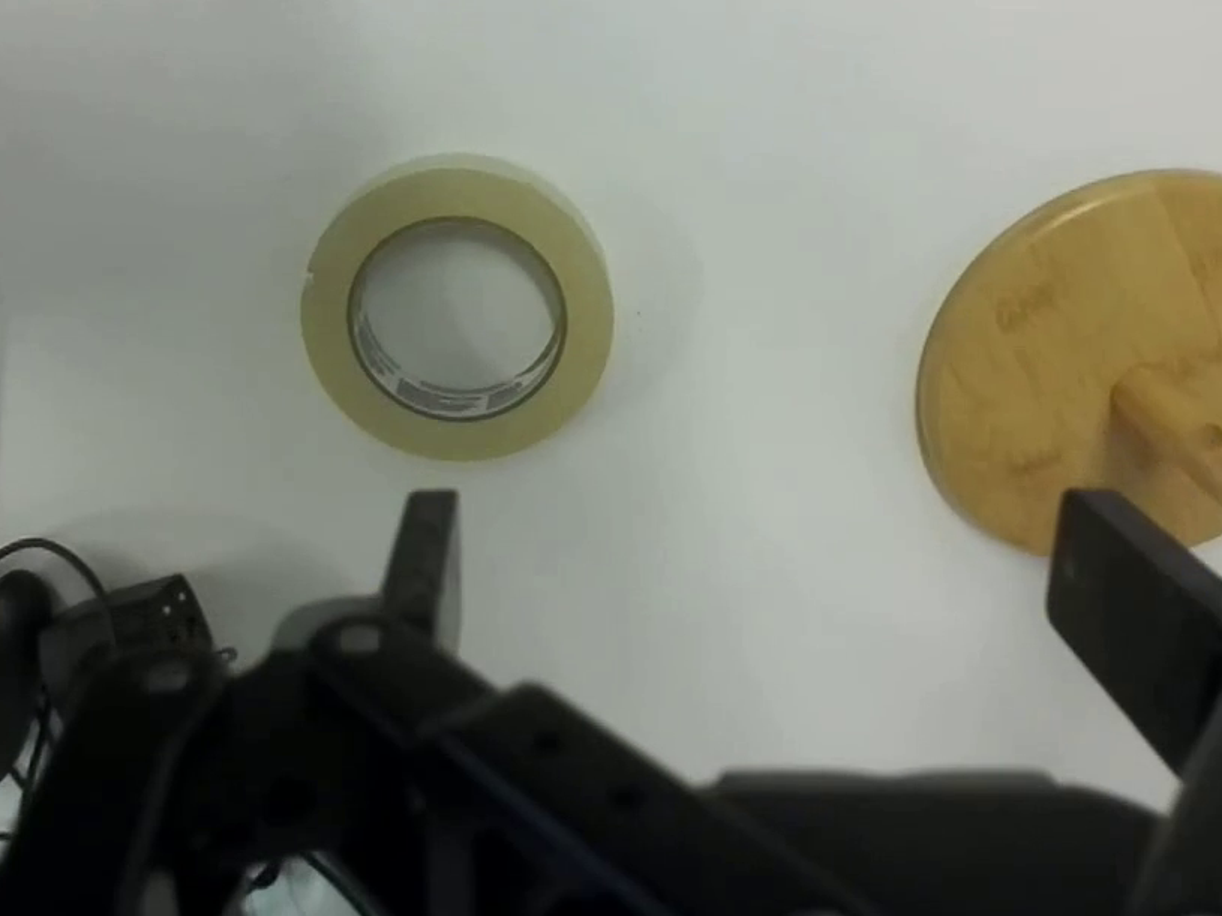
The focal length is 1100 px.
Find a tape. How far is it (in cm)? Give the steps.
Pixel: (444, 423)
Edge pixels: (302, 308), (612, 308)
Span in pixels = 612 - 302 = 310 px
True span: about 11.4 cm
Distance = focal length * true span / span in pixels = 1100 * 11.4 / 310 = 40.5 cm
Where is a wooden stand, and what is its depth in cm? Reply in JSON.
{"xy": [1143, 344], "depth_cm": 41.8}
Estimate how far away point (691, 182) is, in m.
0.41
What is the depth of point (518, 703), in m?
0.10
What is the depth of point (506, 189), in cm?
38.5
